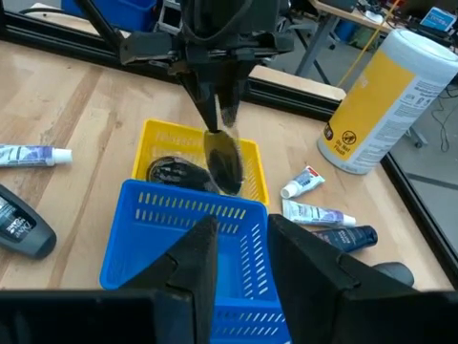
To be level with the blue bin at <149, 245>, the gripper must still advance 18 centimetres.
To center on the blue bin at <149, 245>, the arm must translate left.
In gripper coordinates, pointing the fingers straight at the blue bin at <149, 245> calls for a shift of 8 centimetres to the left and 13 centimetres down.
